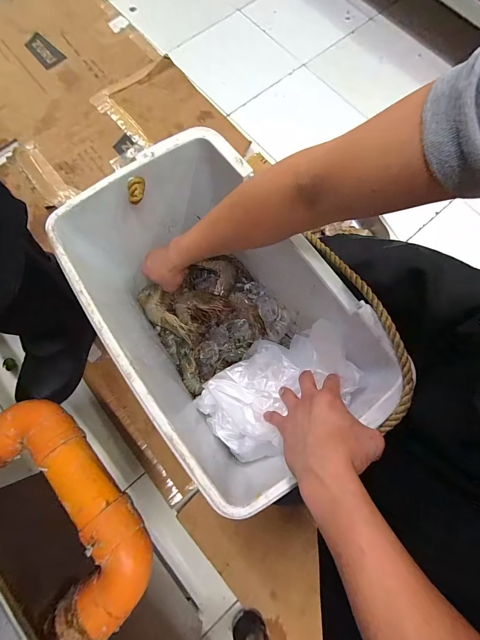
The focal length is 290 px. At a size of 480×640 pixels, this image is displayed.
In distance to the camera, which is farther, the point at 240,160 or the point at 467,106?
the point at 240,160

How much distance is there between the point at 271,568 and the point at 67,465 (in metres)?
0.458

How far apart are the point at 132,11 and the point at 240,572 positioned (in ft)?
5.054

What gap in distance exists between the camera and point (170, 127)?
2.685 ft

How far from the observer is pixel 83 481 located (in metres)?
0.353

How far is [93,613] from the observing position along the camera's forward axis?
0.308 meters

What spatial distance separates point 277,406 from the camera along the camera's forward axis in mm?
399

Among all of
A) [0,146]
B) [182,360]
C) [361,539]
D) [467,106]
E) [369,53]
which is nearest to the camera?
[467,106]

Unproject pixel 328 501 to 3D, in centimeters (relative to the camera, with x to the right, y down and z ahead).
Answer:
(7.3, 14.9, 24.2)

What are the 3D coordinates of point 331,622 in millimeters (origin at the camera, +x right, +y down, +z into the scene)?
(95, 316, 307)

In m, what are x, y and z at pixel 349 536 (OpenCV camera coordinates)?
(0.082, 0.162, 0.220)

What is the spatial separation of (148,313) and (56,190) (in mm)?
458

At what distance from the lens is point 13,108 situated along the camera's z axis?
836 mm

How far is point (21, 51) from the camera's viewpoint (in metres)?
0.876

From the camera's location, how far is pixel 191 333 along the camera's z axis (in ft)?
1.905

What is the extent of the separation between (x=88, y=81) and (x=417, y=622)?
48.45 inches

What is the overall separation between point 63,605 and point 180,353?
0.360 m

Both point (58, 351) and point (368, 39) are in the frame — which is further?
point (368, 39)

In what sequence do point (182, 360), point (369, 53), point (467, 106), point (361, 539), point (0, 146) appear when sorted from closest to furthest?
1. point (467, 106)
2. point (361, 539)
3. point (182, 360)
4. point (0, 146)
5. point (369, 53)

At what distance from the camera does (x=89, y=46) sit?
878 millimetres

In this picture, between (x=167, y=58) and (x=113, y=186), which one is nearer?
(x=113, y=186)

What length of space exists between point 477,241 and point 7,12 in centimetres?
141.2

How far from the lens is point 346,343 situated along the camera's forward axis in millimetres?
407
